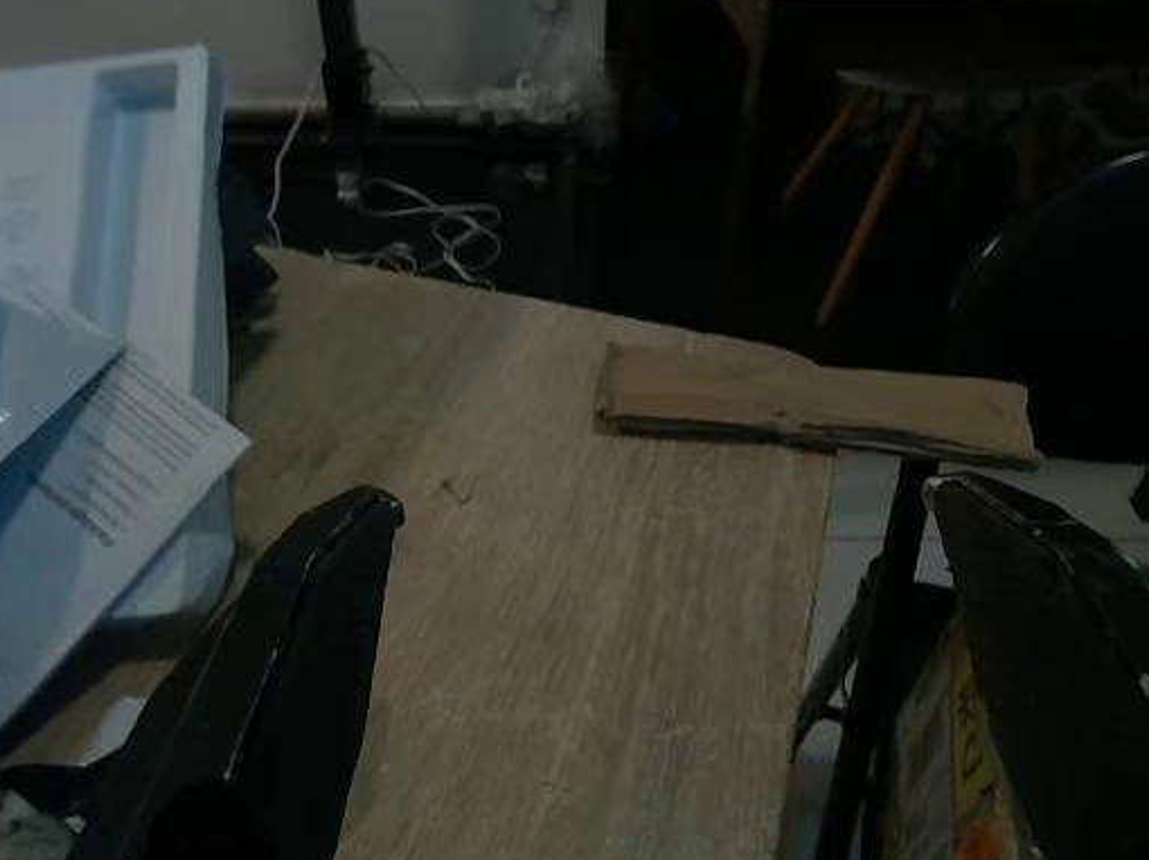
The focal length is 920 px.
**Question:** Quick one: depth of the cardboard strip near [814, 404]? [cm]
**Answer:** I'd say 31.3 cm.

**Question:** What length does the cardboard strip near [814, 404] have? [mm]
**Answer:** I'd guess 145 mm.

